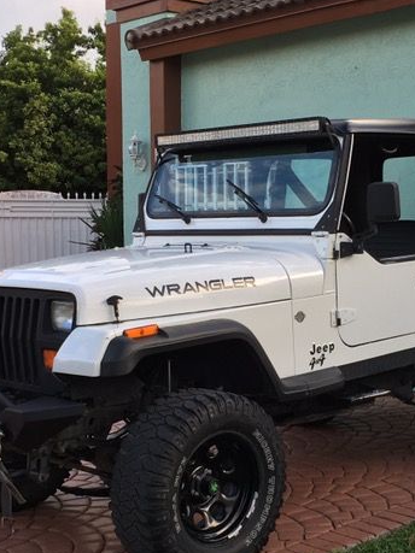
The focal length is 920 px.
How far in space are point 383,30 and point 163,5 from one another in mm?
3888

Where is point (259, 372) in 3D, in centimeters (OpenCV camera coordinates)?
(25, 46, 440)

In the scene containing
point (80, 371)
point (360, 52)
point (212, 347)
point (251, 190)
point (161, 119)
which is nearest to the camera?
point (80, 371)

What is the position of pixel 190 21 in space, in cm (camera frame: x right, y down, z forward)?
(-17, -261, 967)

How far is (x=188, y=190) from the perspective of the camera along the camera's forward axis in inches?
219

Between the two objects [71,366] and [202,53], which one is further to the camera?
[202,53]

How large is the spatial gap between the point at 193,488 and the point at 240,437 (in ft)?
1.00

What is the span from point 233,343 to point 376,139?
5.24ft

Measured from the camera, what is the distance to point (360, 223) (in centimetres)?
497

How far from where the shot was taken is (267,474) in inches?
165

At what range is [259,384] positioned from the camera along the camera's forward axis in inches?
178

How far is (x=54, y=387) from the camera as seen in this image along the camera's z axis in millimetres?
4007

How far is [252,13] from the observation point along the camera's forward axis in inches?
357

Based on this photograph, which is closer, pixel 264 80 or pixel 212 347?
pixel 212 347

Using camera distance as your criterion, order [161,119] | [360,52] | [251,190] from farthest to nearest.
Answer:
[161,119]
[360,52]
[251,190]

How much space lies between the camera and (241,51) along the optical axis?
9.61m

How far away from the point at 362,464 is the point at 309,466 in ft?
1.15

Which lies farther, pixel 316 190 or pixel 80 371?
pixel 316 190

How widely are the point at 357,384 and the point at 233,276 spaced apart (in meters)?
1.27

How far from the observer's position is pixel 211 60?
392 inches

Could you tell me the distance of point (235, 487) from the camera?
13.9ft

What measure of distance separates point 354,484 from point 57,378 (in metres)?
2.29

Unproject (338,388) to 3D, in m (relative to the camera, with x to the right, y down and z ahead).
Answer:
(0.67, 0.57, 4.67)
